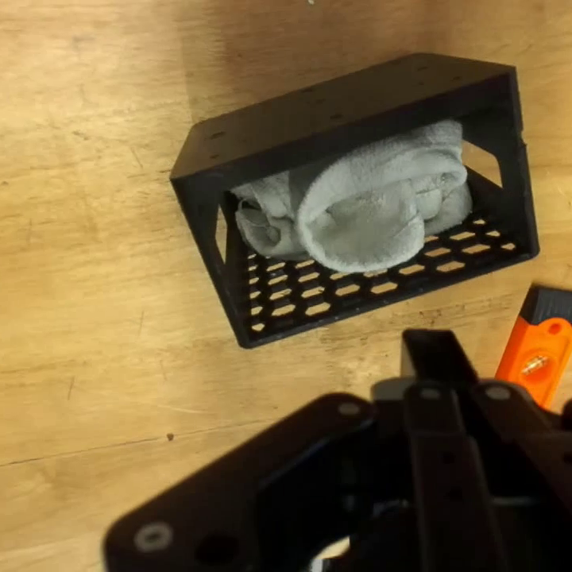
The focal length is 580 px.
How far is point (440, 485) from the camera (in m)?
0.09
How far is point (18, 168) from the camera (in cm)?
33.0
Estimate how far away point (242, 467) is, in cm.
10.1
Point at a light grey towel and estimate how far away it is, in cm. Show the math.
Pixel: (349, 211)
Edge pixels: (251, 247), (465, 178)
Span in the image = √((465 − 251)² + (247 − 178)²) = 225 px
Real span ≈ 10.8 cm
Distance from the camera = focal length × real span / span in the image = 580 × 10.8 / 225 = 27.8 cm
